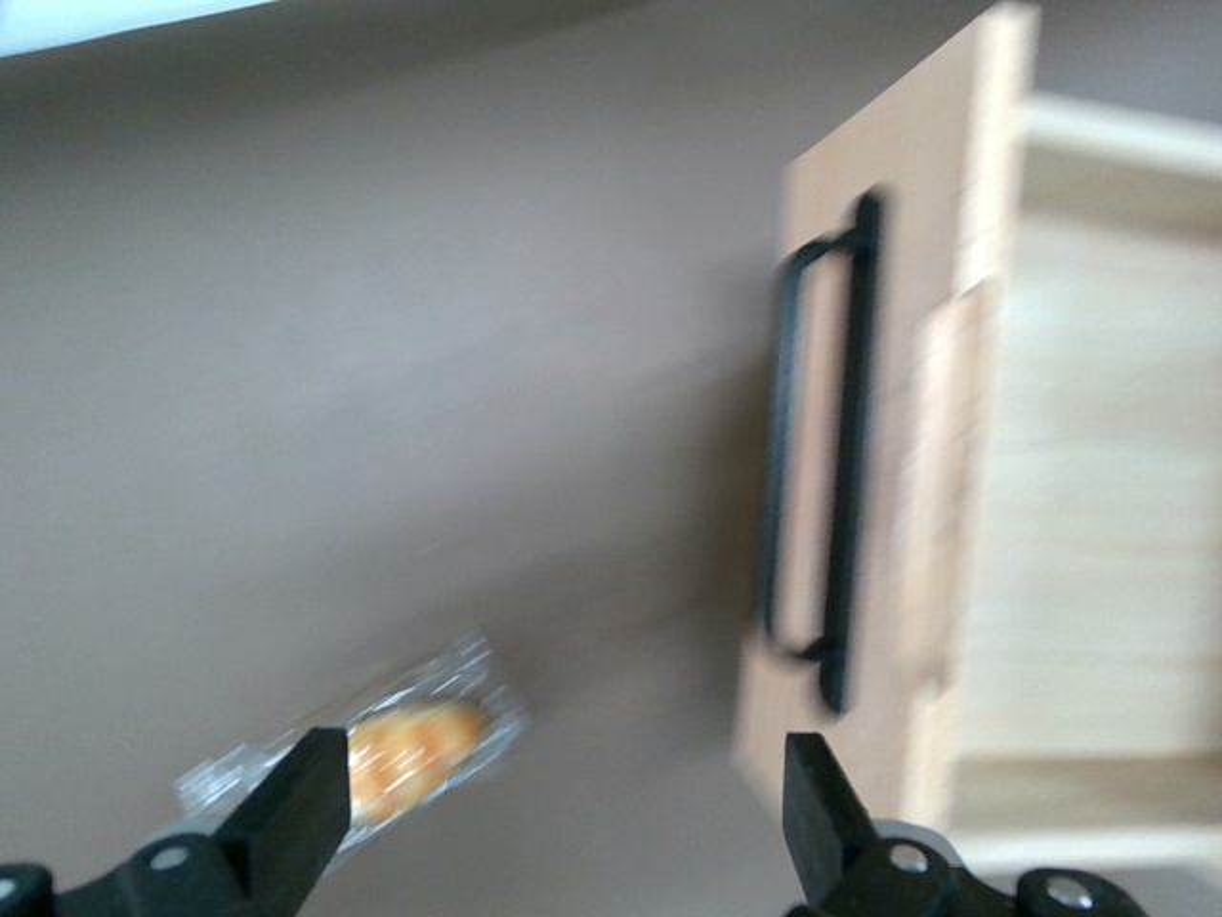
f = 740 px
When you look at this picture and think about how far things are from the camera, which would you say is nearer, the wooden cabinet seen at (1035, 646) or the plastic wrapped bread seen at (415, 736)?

the wooden cabinet

